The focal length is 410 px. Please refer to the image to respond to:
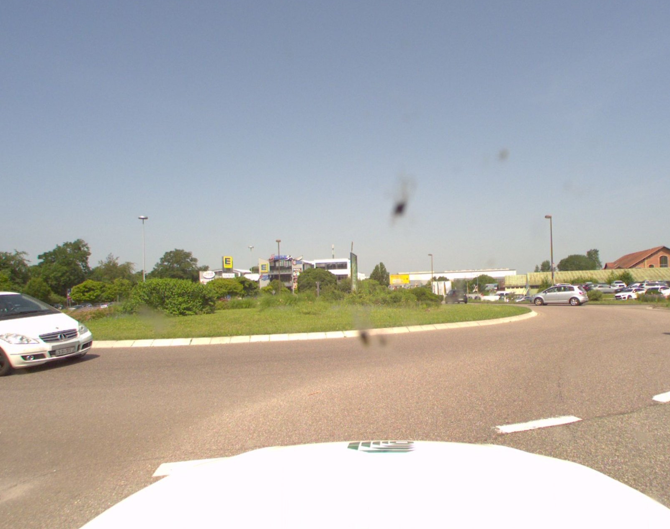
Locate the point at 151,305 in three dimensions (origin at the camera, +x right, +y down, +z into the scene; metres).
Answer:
(-7.98, 1.80, 18.72)

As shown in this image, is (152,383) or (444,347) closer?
(152,383)

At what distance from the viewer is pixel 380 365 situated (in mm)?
7276

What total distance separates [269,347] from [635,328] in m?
11.0

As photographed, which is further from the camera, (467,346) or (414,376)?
(467,346)

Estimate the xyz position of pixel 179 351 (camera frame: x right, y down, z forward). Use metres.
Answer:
(-3.58, 2.02, 9.83)

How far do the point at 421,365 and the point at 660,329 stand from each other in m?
9.53

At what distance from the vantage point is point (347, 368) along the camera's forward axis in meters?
7.17

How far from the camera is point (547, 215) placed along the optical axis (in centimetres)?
3633

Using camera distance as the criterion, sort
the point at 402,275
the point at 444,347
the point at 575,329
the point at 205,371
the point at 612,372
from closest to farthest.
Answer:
the point at 612,372, the point at 205,371, the point at 444,347, the point at 575,329, the point at 402,275

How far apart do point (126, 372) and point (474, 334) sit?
8319 mm

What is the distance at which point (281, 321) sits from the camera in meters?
14.3

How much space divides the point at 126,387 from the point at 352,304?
12872mm

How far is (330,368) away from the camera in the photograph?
7.15m

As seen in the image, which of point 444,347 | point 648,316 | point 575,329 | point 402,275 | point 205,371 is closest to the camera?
point 205,371

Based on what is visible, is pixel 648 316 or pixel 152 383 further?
pixel 648 316

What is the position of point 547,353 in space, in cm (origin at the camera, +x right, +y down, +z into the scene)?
(441, 182, 794)

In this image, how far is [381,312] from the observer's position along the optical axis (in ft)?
55.9

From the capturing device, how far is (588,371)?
20.8 ft

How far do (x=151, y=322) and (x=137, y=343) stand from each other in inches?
210

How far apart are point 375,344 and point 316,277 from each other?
5041 cm

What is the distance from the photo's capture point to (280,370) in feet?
23.7

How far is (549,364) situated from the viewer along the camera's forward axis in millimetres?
6843
